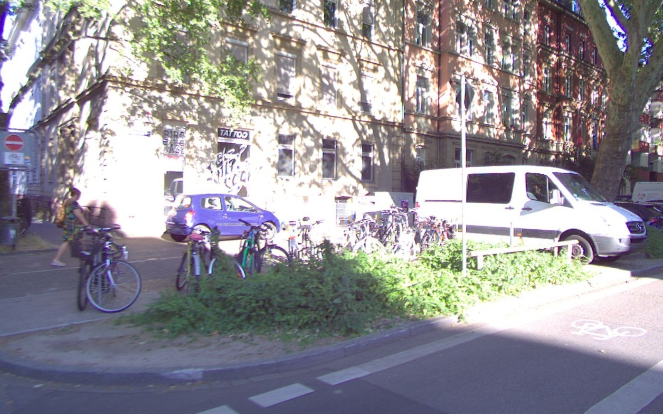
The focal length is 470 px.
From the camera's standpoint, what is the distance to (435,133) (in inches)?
1025

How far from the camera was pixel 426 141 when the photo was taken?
1013 inches

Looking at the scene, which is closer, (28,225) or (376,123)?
(28,225)

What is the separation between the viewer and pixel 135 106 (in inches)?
628

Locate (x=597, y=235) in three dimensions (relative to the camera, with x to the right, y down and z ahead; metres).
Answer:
(5.75, 0.58, 10.18)

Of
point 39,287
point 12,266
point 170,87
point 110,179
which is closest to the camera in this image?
point 39,287

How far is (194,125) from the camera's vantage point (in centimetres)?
1730

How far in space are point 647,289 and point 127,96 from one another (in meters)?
15.3

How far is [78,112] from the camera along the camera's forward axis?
19095mm

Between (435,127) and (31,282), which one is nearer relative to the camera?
(31,282)

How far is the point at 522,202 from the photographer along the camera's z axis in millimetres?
11580

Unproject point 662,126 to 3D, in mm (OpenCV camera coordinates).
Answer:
(35800, -8403, 50692)

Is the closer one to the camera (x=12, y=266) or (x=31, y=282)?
(x=31, y=282)

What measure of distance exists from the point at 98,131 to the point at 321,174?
911 centimetres

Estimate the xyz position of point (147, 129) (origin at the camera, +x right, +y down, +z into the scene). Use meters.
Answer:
(-6.36, -2.58, 16.27)

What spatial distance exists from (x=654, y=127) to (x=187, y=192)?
5263 cm

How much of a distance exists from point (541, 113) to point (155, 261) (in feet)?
103

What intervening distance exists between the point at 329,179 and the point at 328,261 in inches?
600

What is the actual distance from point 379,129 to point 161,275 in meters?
16.5

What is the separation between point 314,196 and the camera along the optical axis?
64.8ft

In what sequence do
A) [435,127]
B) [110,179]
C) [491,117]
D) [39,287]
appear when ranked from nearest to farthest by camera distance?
[39,287]
[110,179]
[435,127]
[491,117]

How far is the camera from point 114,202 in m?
15.5

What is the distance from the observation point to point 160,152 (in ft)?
54.3
